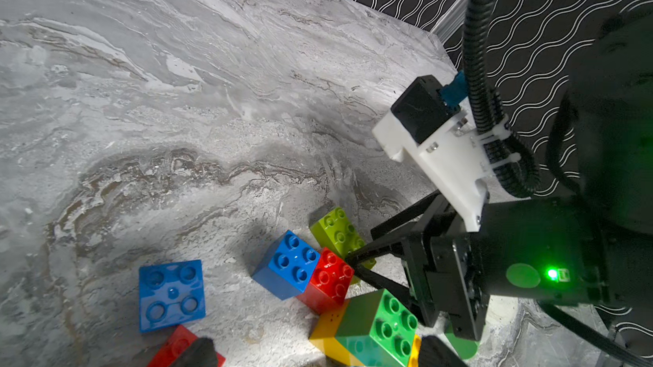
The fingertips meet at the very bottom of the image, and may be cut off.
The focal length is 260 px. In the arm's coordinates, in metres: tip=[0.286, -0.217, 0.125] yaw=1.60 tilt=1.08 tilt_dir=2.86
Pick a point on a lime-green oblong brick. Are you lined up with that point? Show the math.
Lime-green oblong brick: pixel (337, 229)
Where the gripper would land, going straight down: (238, 362)
Gap right in the image ≈ 0.072 m
Gap up in the image ≈ 0.101 m
Image right, in the arm's axes = (cos(yaw), sin(yaw)) = (cos(1.60), sin(1.60)) = (-0.029, 1.000)
Image up, in the arm's axes = (-sin(yaw), cos(yaw)) = (-1.000, -0.029)
Move = gap right * image right + gap up * image up = 0.072 * (-0.029, 1.000) + 0.101 * (-1.000, -0.029) = (-0.103, 0.069) m
Target = tip + move = (0.286, -0.217) + (-0.103, 0.069) = (0.183, -0.148) m
Length of the move = sqrt((-0.103)^2 + 0.069^2) = 0.124 m
Lined up (within 0.02 m)? 0.124 >= 0.02, so no
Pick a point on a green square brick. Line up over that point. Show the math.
Green square brick: pixel (378, 328)
Where the gripper would land, going straight down: (238, 362)
Gap right in the image ≈ 0.062 m
Gap up in the image ≈ 0.015 m
Image right, in the arm's axes = (cos(yaw), sin(yaw)) = (cos(1.60), sin(1.60)) = (-0.029, 1.000)
Image up, in the arm's axes = (-sin(yaw), cos(yaw)) = (-1.000, -0.029)
Move = gap right * image right + gap up * image up = 0.062 * (-0.029, 1.000) + 0.015 * (-1.000, -0.029) = (-0.017, 0.062) m
Target = tip + move = (0.286, -0.217) + (-0.017, 0.062) = (0.269, -0.155) m
Length of the move = sqrt((-0.017)^2 + 0.062^2) = 0.064 m
Already lined up (within 0.02 m)? 0.064 >= 0.02, so no
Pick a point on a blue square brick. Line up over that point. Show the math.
Blue square brick: pixel (289, 262)
Where the gripper would land, going straight down: (238, 362)
Gap right in the image ≈ 0.016 m
Gap up in the image ≈ 0.057 m
Image right, in the arm's axes = (cos(yaw), sin(yaw)) = (cos(1.60), sin(1.60)) = (-0.029, 1.000)
Image up, in the arm's axes = (-sin(yaw), cos(yaw)) = (-1.000, -0.029)
Move = gap right * image right + gap up * image up = 0.016 * (-0.029, 1.000) + 0.057 * (-1.000, -0.029) = (-0.057, 0.014) m
Target = tip + move = (0.286, -0.217) + (-0.057, 0.014) = (0.229, -0.203) m
Length of the move = sqrt((-0.057)^2 + 0.014^2) = 0.059 m
Already lined up (within 0.02 m)? 0.059 >= 0.02, so no
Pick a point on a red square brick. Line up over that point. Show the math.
Red square brick: pixel (331, 280)
Where the gripper would land, going straight down: (238, 362)
Gap right in the image ≈ 0.052 m
Gap up in the image ≈ 0.050 m
Image right, in the arm's axes = (cos(yaw), sin(yaw)) = (cos(1.60), sin(1.60)) = (-0.029, 1.000)
Image up, in the arm's axes = (-sin(yaw), cos(yaw)) = (-1.000, -0.029)
Move = gap right * image right + gap up * image up = 0.052 * (-0.029, 1.000) + 0.050 * (-1.000, -0.029) = (-0.052, 0.051) m
Target = tip + move = (0.286, -0.217) + (-0.052, 0.051) = (0.234, -0.166) m
Length of the move = sqrt((-0.052)^2 + 0.051^2) = 0.073 m
Already lined up (within 0.02 m)? 0.073 >= 0.02, so no
